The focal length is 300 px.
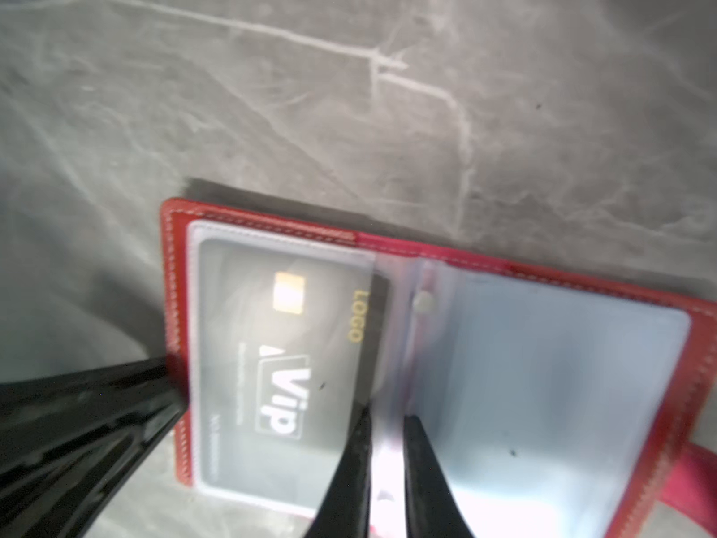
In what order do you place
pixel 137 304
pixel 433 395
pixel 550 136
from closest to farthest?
pixel 550 136 → pixel 433 395 → pixel 137 304

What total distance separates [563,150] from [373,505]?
12.2 centimetres

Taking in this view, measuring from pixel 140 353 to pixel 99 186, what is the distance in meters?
0.057

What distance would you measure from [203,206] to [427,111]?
0.234 feet

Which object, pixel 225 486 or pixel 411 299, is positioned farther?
pixel 225 486

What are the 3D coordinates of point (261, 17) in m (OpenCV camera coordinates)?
(-0.025, -0.063, 0.081)

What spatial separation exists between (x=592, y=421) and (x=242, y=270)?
113 millimetres

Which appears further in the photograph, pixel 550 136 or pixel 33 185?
pixel 33 185

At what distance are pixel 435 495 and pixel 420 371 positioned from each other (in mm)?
33

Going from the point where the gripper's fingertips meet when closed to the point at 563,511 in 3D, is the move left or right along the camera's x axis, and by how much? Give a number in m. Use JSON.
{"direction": "right", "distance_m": 0.058}

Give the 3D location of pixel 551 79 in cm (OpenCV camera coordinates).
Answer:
(4.8, -4.4, 6.9)

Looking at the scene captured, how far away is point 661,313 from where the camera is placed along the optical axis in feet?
0.244

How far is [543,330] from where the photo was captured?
3.22 inches

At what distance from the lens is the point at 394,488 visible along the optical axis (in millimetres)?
104

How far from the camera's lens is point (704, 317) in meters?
0.073

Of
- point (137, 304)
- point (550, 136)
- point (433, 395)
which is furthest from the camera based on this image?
point (137, 304)

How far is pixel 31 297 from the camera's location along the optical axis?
124 mm

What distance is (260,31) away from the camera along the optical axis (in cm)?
8.2

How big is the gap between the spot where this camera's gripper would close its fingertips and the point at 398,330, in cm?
3.1

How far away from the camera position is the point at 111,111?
0.098 m

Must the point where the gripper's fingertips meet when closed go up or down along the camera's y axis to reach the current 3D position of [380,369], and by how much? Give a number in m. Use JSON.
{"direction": "up", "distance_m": 0.018}

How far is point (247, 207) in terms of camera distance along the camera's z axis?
0.315 feet

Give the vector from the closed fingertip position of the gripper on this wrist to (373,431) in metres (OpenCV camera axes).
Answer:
(-0.002, 0.002, 0.005)

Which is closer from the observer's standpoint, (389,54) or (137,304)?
(389,54)

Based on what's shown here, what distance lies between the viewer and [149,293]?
0.369ft

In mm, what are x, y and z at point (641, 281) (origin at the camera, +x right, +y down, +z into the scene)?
(78, 3, 77)

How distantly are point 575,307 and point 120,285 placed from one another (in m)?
0.148
